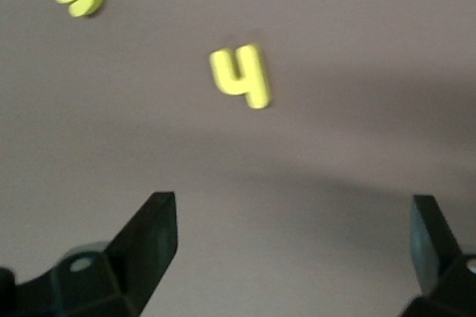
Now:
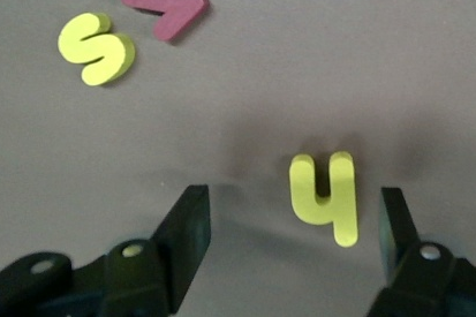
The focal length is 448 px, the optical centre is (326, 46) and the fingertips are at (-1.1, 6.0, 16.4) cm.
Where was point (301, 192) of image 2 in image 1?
[222, 73]
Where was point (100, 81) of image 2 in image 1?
[82, 12]
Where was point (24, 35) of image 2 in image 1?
out of view
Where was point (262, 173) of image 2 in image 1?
[198, 65]
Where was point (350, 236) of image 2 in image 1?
[262, 101]
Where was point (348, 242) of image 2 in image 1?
[260, 105]
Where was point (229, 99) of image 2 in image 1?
[169, 15]
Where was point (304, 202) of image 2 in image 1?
[225, 80]
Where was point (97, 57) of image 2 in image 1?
out of view
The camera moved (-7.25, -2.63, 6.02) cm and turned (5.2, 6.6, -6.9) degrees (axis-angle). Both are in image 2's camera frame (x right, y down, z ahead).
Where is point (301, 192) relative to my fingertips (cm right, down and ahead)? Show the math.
Match in image 1: (222, 73)
Lens distortion: small
Without the rotation = (222, 73) rotated by (-5.2, -6.6, 6.9) degrees = (160, 99)
Shift in x = 160 − 301 = -141 px
Pixels from centre = 160 − 326 = -166 px
Depth = (focal length × move right − pixels from centre × move ahead) / shift = (448 × (-7.25) − (-166) × 6.02) / (-141) = (-3248 − (-999.32)) / (-141) = -2248.68 / (-141) = 15.9 cm
Right of the camera = (x − centre x) × depth / focal length = (301 − 326) × 15.9 / 448 = -0.9 cm
Down from the camera = (y − centre y) × depth / focal length = (192 − 46) × 15.9 / 448 = 5.2 cm
From the fingertips = (right, down, depth) − fingertips = (-0.9, 5.2, 15.9) − (-1.1, 6.0, 16.4) = (0.2, -0.8, -0.5) cm
Between the fingers? yes
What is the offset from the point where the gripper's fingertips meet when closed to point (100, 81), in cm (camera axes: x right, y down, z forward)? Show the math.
Match in image 1: (82, 12)
Lens distortion: small
Without the rotation = (82, 12) rotated by (-5.2, -6.6, 6.9) degrees = (16, 17)
Shift in x = 16 − 100 = -84 px
Pixels from centre = 16 − 326 = -310 px
Depth = (focal length × move right − pixels from centre × move ahead) / shift = (448 × (-7.25) − (-310) × 6.02) / (-84) = (-3248 − (-1866.2)) / (-84) = -1381.8 / (-84) = 16.4 cm
Right of the camera = (x − centre x) × depth / focal length = (100 − 326) × 16.4 / 448 = -8.3 cm
Down from the camera = (y − centre y) × depth / focal length = (81 − 46) × 16.4 / 448 = 1.3 cm
From the fingertips = (right, down, depth) − fingertips = (-8.3, 1.3, 16.4) − (-1.1, 6.0, 16.4) = (-7.2, -4.7, 0.0) cm
Between the fingers? no
